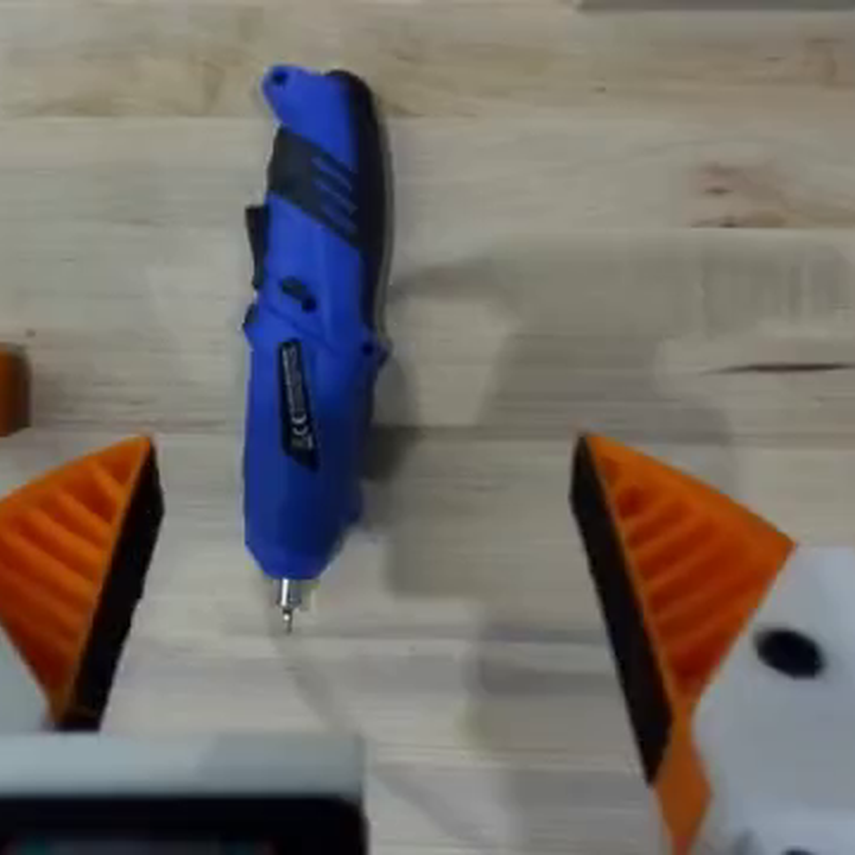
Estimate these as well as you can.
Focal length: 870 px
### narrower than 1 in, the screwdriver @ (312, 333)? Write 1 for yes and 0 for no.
0

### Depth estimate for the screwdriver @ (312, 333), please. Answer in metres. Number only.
0.335

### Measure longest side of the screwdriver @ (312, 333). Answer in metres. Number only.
0.199

